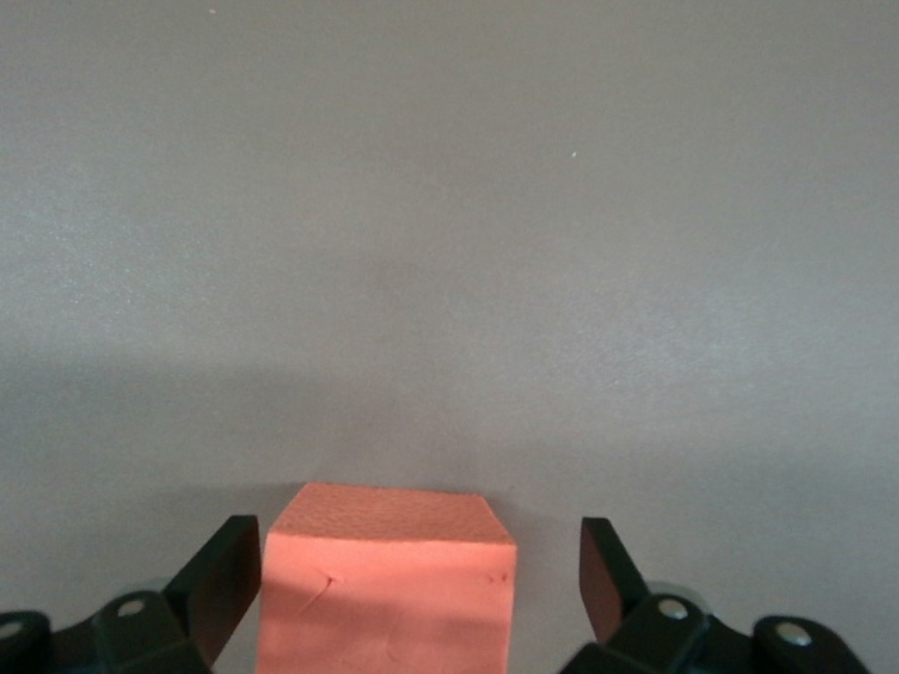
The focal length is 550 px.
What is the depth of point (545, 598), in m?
0.186
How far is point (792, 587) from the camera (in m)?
0.195
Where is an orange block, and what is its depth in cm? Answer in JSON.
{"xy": [388, 582], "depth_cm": 12.7}
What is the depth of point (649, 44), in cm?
20.3
